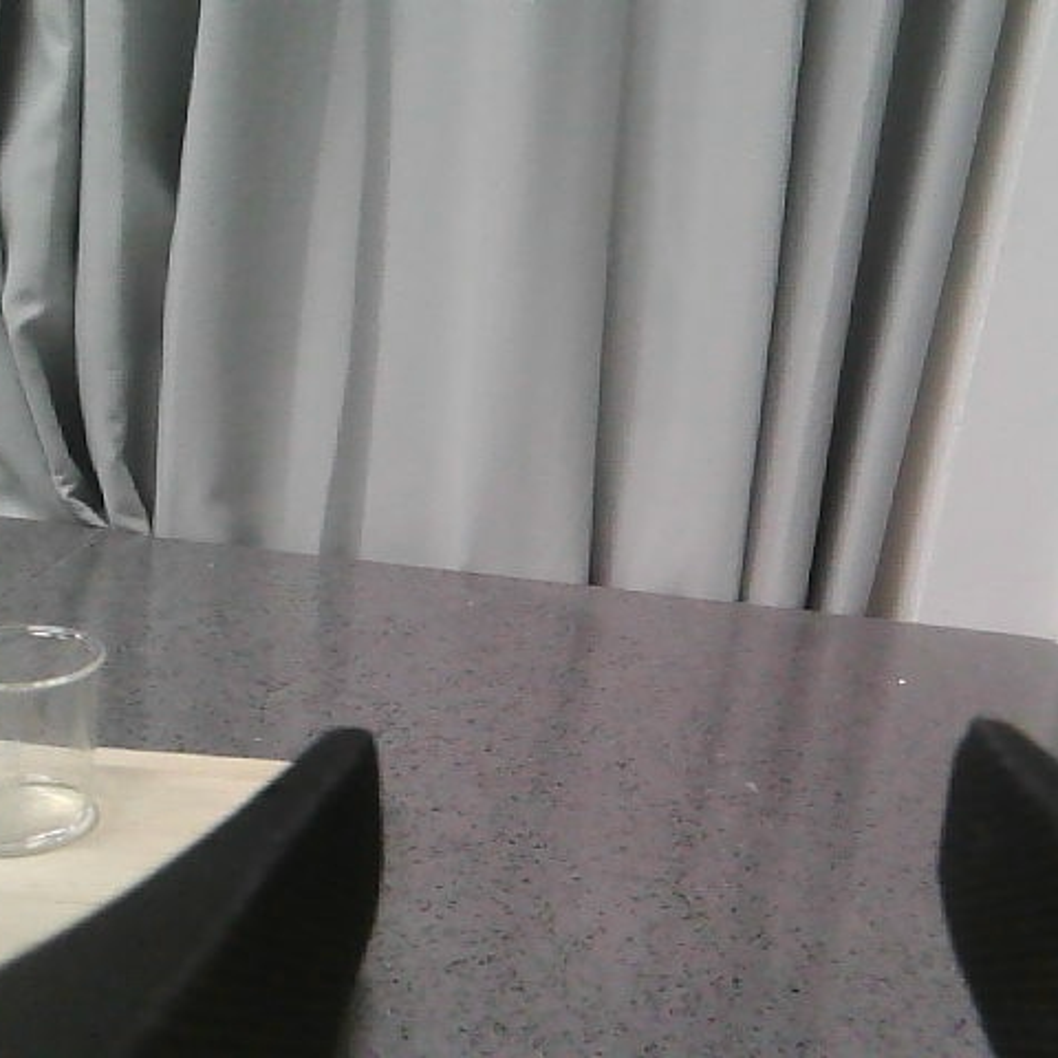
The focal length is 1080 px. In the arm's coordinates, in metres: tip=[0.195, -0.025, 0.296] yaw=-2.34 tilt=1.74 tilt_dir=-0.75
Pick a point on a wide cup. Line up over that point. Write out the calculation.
Wide cup: at (34, 673)
Where the gripper would land: below the image
Error right in the image ≈ -0.203 m
Error up in the image ≈ 0.233 m
Image right, in the arm's axes = (cos(yaw), sin(yaw)) = (cos(-2.34), sin(-2.34)) = (-0.696, -0.718)
Image up, in the arm's axes = (-sin(yaw), cos(yaw)) = (0.718, -0.696)
Move = error right * image right + error up * image up = -0.203 * (-0.696, -0.718) + 0.233 * (0.718, -0.696) = (0.309, -0.016) m
Goal = tip + move = (0.195, -0.025) + (0.309, -0.016) = (0.504, -0.041) m
Length of the move = sqrt(0.309^2 + (-0.016)^2) = 0.309 m
Lined up before the move (within 0.02 m)? 0.309 >= 0.02, so no
